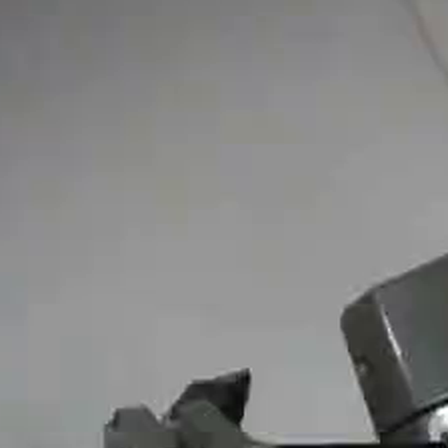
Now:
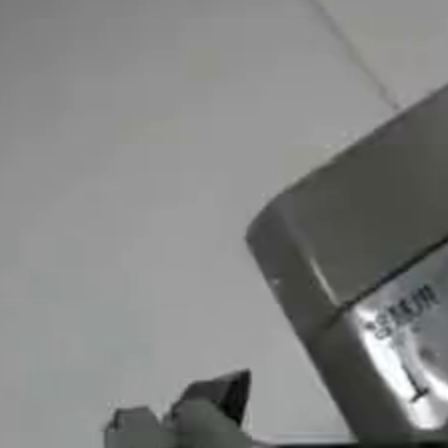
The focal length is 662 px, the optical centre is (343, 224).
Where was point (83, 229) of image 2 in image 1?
[189, 251]
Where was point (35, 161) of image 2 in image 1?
[159, 180]
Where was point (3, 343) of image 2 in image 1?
[101, 344]
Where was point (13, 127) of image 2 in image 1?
[145, 145]
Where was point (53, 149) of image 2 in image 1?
[176, 171]
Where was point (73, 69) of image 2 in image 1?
[207, 99]
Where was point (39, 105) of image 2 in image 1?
[171, 128]
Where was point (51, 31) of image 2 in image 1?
[194, 61]
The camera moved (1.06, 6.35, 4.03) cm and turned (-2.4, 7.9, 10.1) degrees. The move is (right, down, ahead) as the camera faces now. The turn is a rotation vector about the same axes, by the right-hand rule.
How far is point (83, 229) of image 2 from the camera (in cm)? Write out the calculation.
Match in image 1: (189, 251)
Lens distortion: small
Without the rotation = (189, 251) rotated by (2.4, -7.9, -10.1) degrees = (95, 260)
Parallax in y = 260 - 229 = 31 px
Pixels from centre = 260 - 224 = 36 px
Depth = (focal length × move down - pixels from centre × move ahead) / parallax = (662 × 6.35 - 36 × 4.03) / 31 = (4203.7 - 145.08) / 31 = 4058.62 / 31 = 130.9 cm
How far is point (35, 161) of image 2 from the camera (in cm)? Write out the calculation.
Match in image 1: (159, 180)
Lens distortion: small
Without the rotation = (159, 180) rotated by (2.4, -7.9, -10.1) degrees = (48, 192)
Parallax in y = 192 - 161 = 31 px
Pixels from centre = 192 - 224 = -32 px
Depth = (focal length × move down - pixels from centre × move ahead) / parallax = (662 × 6.35 - (-32) × 4.03) / 31 = (4203.7 - (-128.96)) / 31 = 4332.66 / 31 = 139.8 cm
